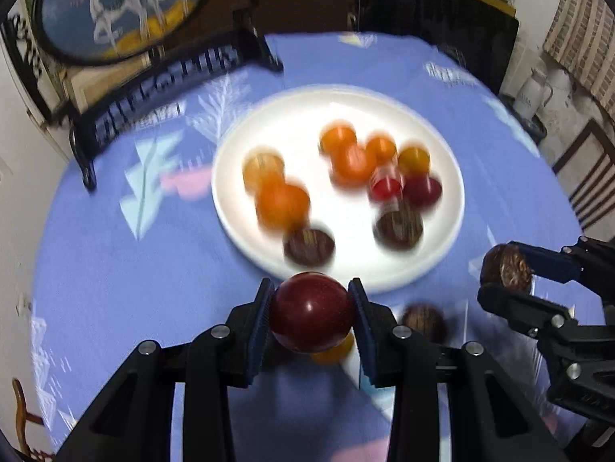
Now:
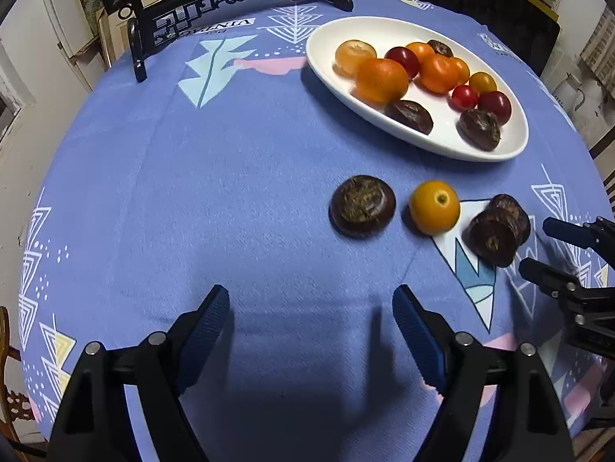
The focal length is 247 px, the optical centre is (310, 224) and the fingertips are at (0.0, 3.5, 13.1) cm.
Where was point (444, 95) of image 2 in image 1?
[366, 186]
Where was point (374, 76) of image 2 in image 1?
[269, 211]
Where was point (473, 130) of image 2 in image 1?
[389, 238]
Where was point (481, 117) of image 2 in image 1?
[397, 224]
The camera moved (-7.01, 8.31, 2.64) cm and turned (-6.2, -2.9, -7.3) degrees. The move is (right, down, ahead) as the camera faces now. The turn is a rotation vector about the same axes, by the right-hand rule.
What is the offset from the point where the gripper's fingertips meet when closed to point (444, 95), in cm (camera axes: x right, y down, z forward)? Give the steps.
In image 1: (366, 186)
Lens distortion: too large to triangulate
Depth ≈ 21.2 cm
Right of the camera ≈ 14.6 cm
Down from the camera ≈ -14.0 cm
From the fingertips = (right, down, depth) - fingertips = (14.6, -14.0, 21.2) - (0.0, 3.5, 13.1) = (14.6, -17.5, 8.1) cm
Would the fingertips close on that exact spot? no
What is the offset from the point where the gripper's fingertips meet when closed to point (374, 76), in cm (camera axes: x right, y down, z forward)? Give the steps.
In image 1: (269, 211)
Lens distortion: too large to triangulate
Depth ≈ 16.4 cm
Right of the camera ≈ 5.0 cm
Down from the camera ≈ -11.6 cm
From the fingertips = (right, down, depth) - fingertips = (5.0, -11.6, 16.4) - (0.0, 3.5, 13.1) = (5.0, -15.1, 3.3) cm
Would the fingertips close on that exact spot? no
